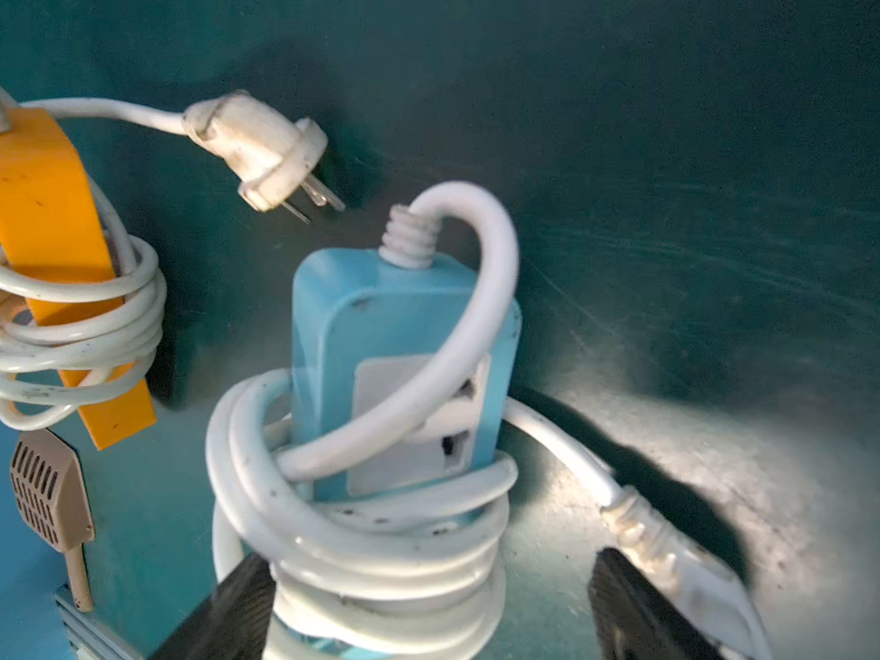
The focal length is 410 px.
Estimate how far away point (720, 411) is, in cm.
11.2
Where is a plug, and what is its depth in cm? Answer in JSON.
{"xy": [272, 149], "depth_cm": 12.7}
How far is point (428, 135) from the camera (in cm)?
13.1
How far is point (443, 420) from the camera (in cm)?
10.6
